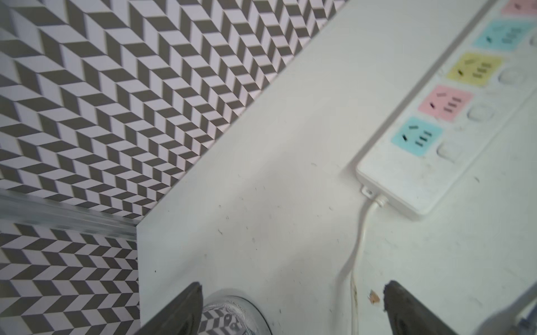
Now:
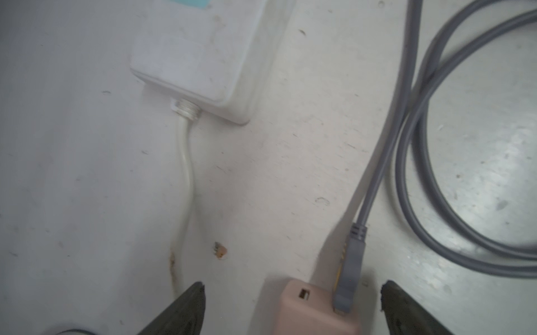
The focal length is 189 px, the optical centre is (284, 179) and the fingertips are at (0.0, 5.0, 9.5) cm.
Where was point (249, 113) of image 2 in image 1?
[424, 217]
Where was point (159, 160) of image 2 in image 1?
[340, 217]
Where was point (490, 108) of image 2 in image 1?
out of view
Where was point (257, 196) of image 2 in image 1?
[415, 273]
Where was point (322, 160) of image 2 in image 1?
[481, 271]
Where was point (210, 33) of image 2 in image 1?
[422, 172]
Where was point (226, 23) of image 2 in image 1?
[435, 170]
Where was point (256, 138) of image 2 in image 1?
[422, 233]
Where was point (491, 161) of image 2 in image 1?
out of view
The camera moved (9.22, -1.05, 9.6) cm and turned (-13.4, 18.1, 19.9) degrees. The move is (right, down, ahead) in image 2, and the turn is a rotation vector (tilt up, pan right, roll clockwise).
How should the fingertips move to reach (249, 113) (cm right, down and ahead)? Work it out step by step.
Same point in image 1: (424, 217)
Lens distortion: small
Without the rotation = (424, 217) rotated by (13.4, -18.1, -19.9) degrees = (345, 137)
Shift in x = 345 - 249 = 96 px
Pixels from centre = 345 - 284 = 61 px
Depth = (focal length × move right - pixels from centre × move ahead) / shift = (189 × 9.22 - 61 × 9.6) / 96 = (1742.58 - 585.6) / 96 = 1156.98 / 96 = 12.1 cm
Right of the camera ≈ -2.3 cm
Down from the camera ≈ -4.0 cm
Offset = (right, down, depth) - fingertips = (-2.3, -4.0, 12.1) - (0.0, 5.0, 9.5) = (-2.3, -9.0, 2.6) cm
Would the fingertips close on that exact spot? no
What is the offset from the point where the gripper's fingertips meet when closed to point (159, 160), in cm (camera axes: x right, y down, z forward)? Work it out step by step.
Same point in image 1: (340, 217)
Lens distortion: small
Without the rotation = (340, 217) rotated by (13.4, -18.1, -19.9) degrees = (281, 162)
Shift in x = 281 - 159 = 122 px
Pixels from centre = 281 - 284 = -3 px
Depth = (focal length × move right - pixels from centre × move ahead) / shift = (189 × 9.22 - (-3) × 9.6) / 122 = (1742.58 - (-28.8)) / 122 = 1771.38 / 122 = 14.5 cm
Right of the camera = (x - centre x) × depth / focal length = (159 - 284) × 14.5 / 189 = -9.6 cm
Down from the camera = (y - centre y) × depth / focal length = (160 - 179) × 14.5 / 189 = -1.5 cm
Offset = (right, down, depth) - fingertips = (-9.6, -1.5, 14.5) - (0.0, 5.0, 9.5) = (-9.6, -6.5, 5.0) cm
Would the fingertips close on that exact spot? no
